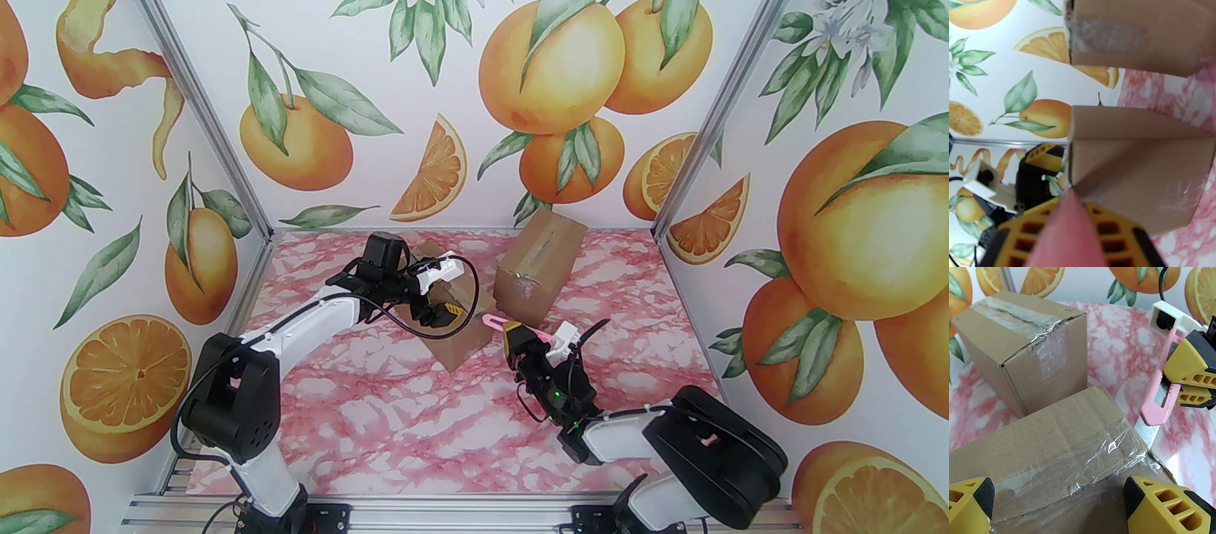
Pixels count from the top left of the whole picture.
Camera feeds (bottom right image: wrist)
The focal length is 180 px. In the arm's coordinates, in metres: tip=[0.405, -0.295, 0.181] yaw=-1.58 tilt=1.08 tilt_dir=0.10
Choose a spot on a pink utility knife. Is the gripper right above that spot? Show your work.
Pink utility knife: at (1158, 392)
Where the gripper would land: (1052, 485)
Offset right in the picture ≈ 0.086 m
Offset up in the picture ≈ 0.058 m
Picture right, in the arm's axes = (cos(yaw), sin(yaw)) = (cos(-1.58), sin(-1.58)) = (-0.009, -1.000)
Picture up, in the arm's axes = (-sin(yaw), cos(yaw)) = (1.000, -0.009)
Move = offset right * picture right + offset up * picture up = 0.086 * (-0.009, -1.000) + 0.058 * (1.000, -0.009) = (0.057, -0.087) m
Target = tip + move = (0.405, -0.295) + (0.057, -0.087) = (0.462, -0.382) m
Length of the move = sqrt(0.057^2 + (-0.087)^2) = 0.104 m
Lined up (within 0.02 m)? 0.104 >= 0.02, so no
